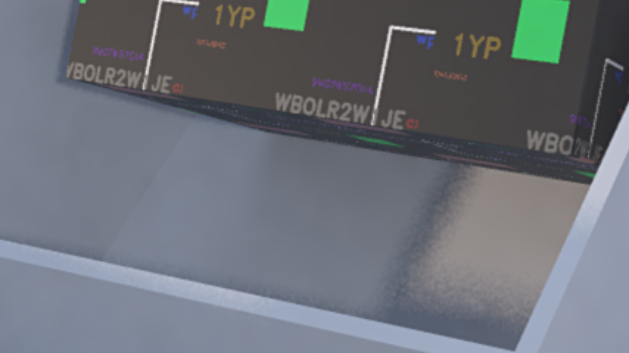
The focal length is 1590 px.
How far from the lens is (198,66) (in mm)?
598

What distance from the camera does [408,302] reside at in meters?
0.66

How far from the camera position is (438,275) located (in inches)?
26.34

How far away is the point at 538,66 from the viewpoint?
530 millimetres

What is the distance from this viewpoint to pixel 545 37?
0.53 metres
